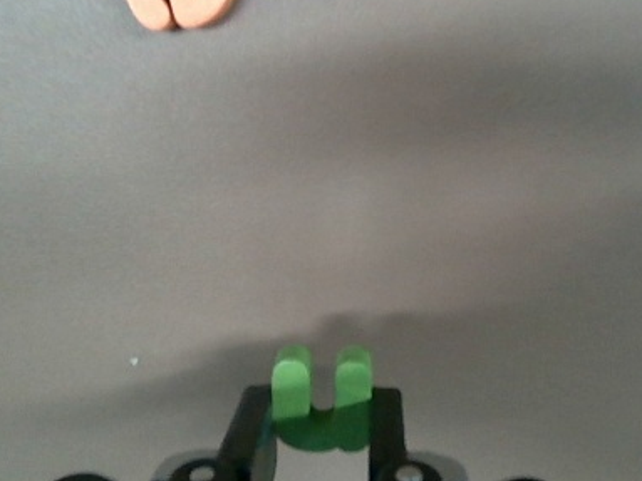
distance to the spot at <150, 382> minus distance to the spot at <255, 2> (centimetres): 4
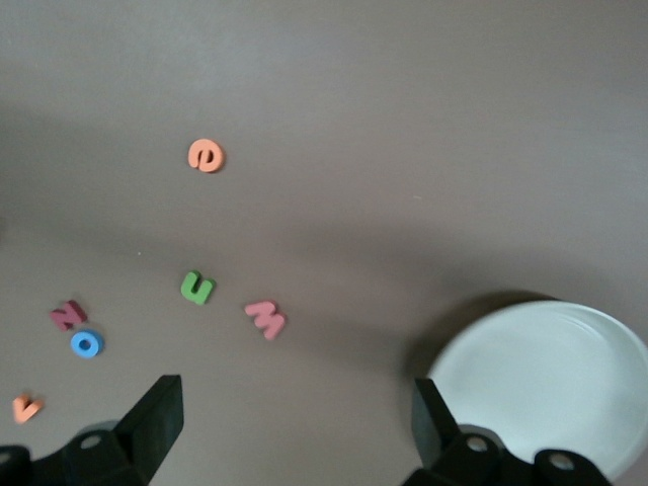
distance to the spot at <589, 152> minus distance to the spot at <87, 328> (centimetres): -5
